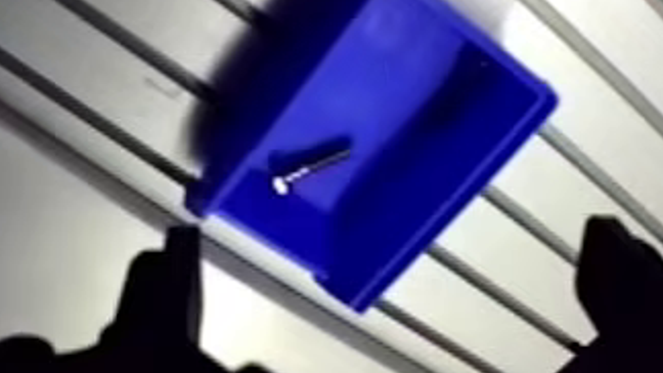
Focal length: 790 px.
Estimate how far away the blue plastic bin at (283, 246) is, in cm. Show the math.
Actual span ≈ 13.2 cm
Edge pixels: (260, 59), (455, 218)
Apparent span = √((455 − 260)² + (218 − 59)²) = 252 px
Depth = focal length × actual span / apparent span = 790 × 13.2 / 252 = 41.4 cm
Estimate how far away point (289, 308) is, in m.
0.472
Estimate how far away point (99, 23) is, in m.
0.412
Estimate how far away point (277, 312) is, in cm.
47.2
